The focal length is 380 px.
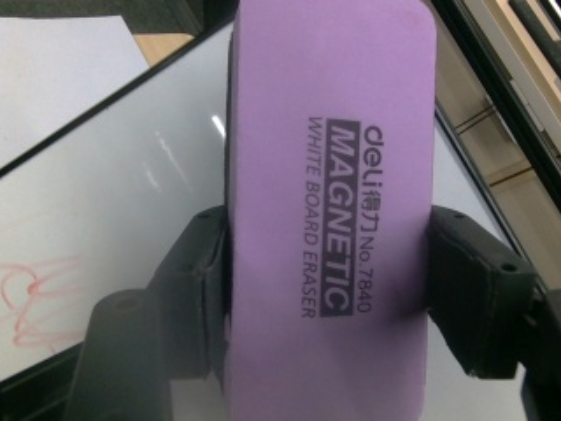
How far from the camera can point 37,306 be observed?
5.56 inches

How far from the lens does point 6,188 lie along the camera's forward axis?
143 mm

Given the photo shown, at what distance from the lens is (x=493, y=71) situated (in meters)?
0.839

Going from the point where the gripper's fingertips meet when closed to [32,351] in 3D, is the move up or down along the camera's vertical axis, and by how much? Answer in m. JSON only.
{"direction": "down", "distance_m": 0.045}

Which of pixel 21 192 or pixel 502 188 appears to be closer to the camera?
pixel 21 192

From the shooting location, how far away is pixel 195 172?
138 mm

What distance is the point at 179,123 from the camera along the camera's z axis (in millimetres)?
139

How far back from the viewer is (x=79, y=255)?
0.453 ft

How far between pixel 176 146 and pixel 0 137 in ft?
0.721

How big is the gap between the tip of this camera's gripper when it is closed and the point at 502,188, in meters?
1.347

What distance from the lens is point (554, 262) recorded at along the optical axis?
1.203 meters

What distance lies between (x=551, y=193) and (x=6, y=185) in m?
0.995

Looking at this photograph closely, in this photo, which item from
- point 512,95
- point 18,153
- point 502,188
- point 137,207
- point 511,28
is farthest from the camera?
point 502,188

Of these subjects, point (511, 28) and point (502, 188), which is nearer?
point (511, 28)

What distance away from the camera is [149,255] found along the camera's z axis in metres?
0.134

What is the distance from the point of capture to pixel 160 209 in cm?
13.6

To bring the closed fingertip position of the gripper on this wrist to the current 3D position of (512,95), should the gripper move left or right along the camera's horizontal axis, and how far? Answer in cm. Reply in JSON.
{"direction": "right", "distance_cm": 52.3}

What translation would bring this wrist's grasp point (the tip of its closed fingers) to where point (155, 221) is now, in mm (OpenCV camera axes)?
(-56, -2, 24)

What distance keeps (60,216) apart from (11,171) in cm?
2.6

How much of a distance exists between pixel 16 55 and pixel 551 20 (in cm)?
171.4

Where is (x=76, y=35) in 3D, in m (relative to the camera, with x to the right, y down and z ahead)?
(-0.181, -0.155, 0.342)

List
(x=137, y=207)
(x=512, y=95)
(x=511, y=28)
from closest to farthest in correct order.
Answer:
(x=137, y=207)
(x=512, y=95)
(x=511, y=28)

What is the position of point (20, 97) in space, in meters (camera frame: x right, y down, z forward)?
(-0.201, -0.087, 0.298)

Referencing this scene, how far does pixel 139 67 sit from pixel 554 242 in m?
1.325

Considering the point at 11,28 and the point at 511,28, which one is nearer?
the point at 11,28

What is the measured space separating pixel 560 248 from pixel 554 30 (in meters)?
0.811

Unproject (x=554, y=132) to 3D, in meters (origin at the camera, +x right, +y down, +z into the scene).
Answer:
(0.861, -0.245, 1.160)
